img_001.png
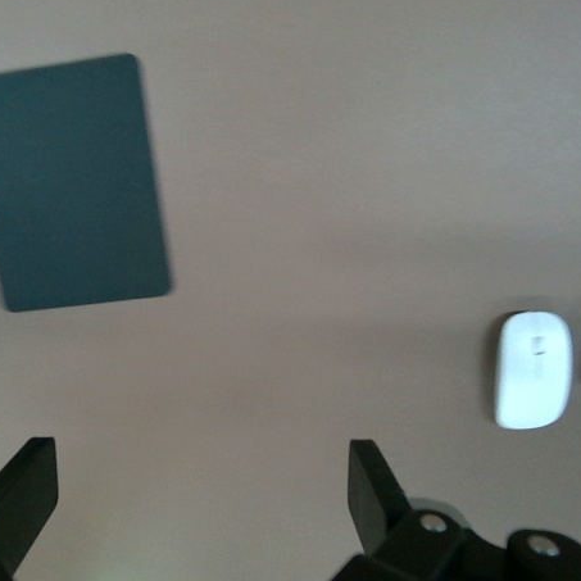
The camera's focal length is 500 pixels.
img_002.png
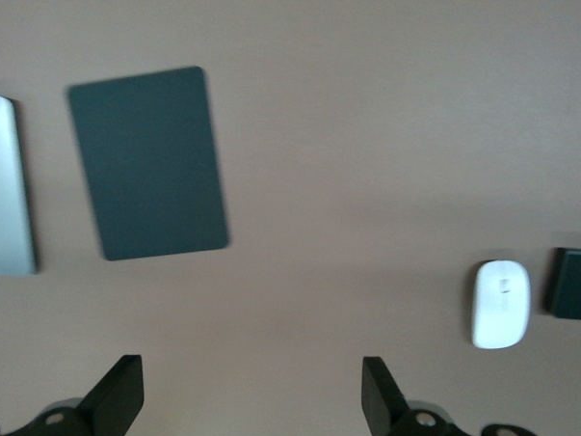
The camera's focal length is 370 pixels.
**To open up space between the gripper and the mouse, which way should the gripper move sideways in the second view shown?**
Left.

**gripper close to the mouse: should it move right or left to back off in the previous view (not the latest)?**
Left.

